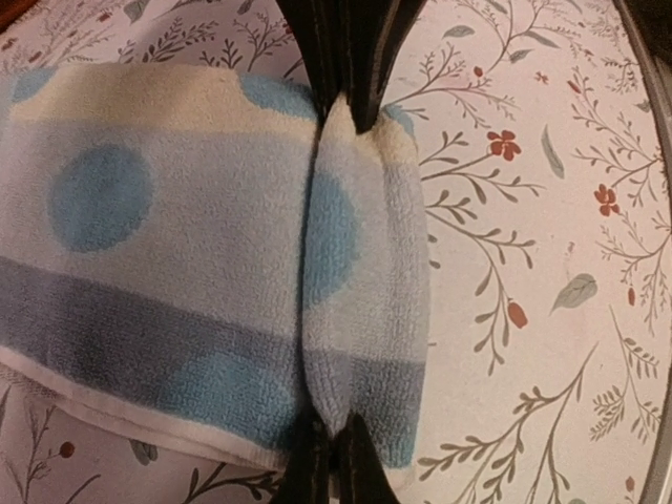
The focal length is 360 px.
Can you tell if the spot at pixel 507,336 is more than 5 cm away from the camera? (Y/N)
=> Y.
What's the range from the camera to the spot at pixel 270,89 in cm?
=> 12.1 cm.
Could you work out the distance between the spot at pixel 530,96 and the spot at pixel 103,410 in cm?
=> 23.3 cm.
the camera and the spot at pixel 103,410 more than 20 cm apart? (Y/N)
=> N.
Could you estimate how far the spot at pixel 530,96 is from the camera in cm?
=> 16.1 cm.
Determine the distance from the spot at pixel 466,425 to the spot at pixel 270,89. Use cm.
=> 13.8 cm.
